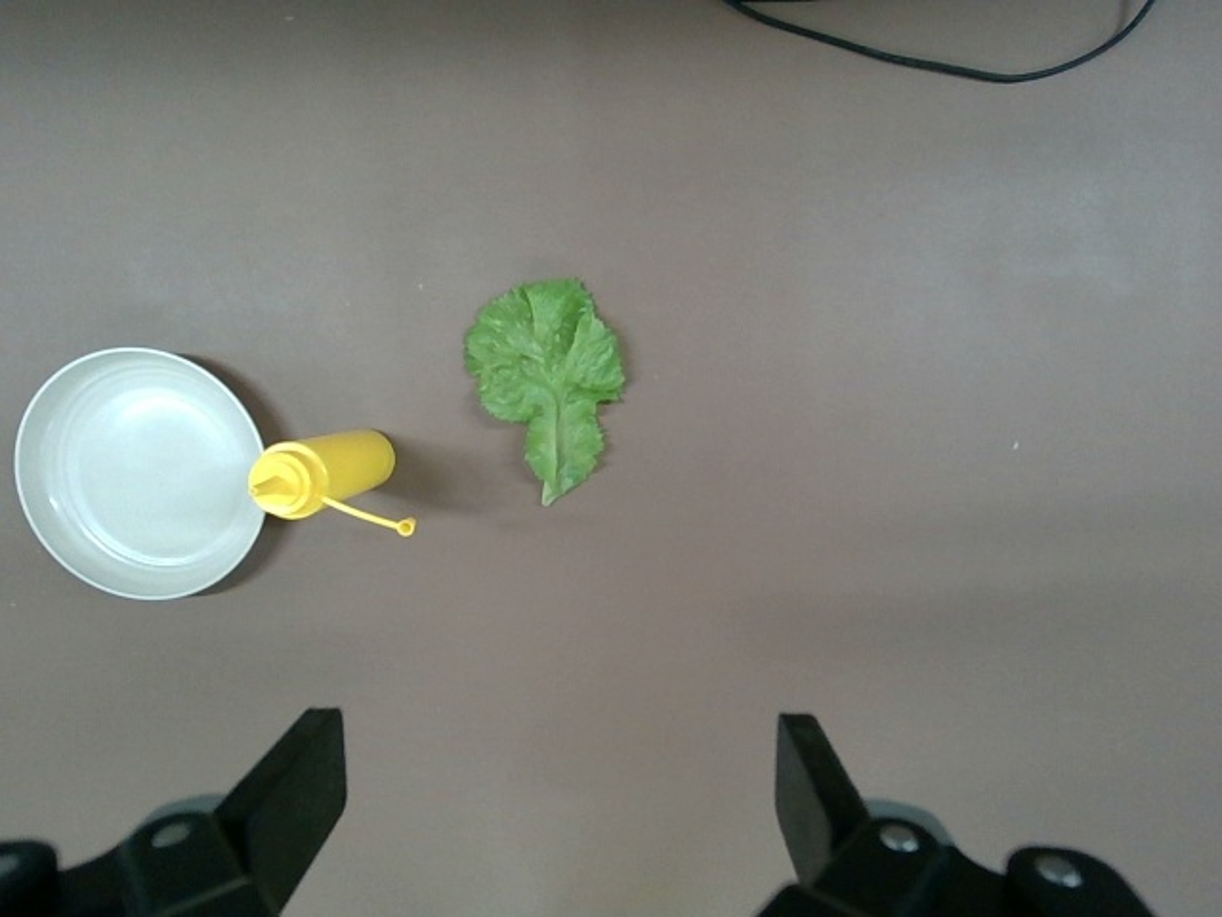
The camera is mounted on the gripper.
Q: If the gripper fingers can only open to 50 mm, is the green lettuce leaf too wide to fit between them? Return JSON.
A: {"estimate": true}
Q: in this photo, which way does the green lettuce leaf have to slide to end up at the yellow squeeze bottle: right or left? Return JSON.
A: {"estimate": "left"}
